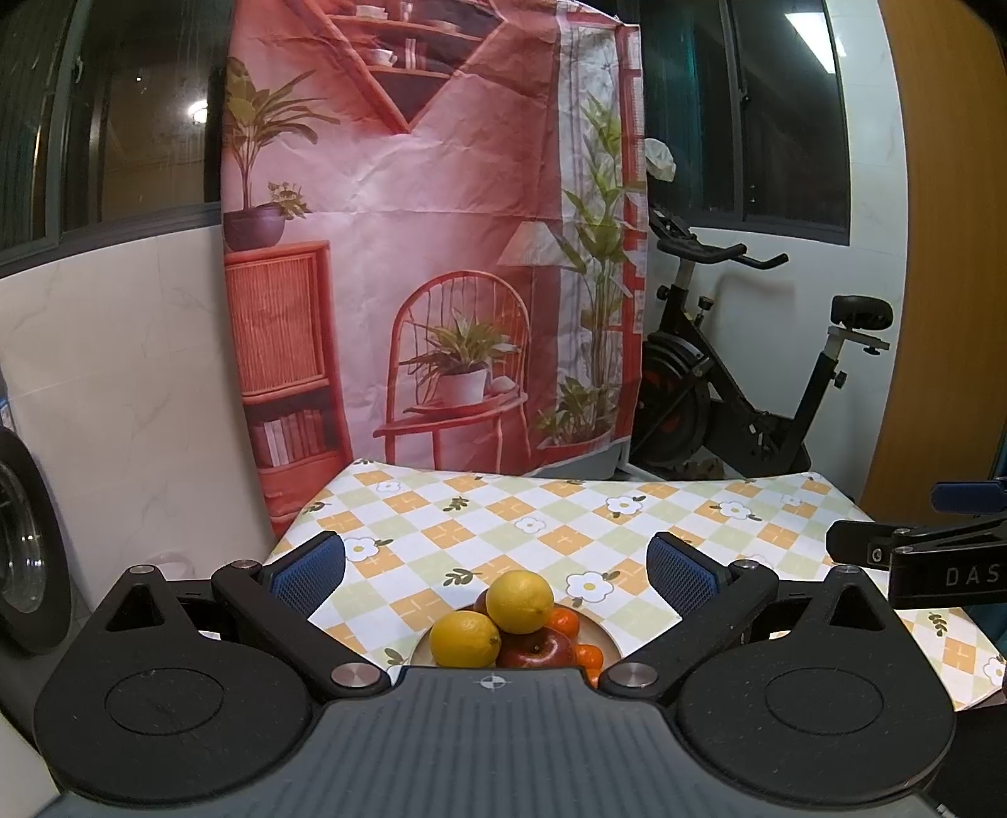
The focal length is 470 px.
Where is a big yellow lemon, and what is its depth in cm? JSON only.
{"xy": [519, 600], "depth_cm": 35.9}
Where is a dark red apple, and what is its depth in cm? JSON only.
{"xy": [543, 649], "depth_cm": 35.9}
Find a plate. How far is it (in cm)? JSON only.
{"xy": [592, 634], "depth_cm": 42.5}
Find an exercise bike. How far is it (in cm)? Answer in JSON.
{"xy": [690, 407], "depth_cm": 152.9}
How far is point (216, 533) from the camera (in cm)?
114.7
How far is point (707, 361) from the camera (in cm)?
144.3
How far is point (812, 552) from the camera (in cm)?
53.1
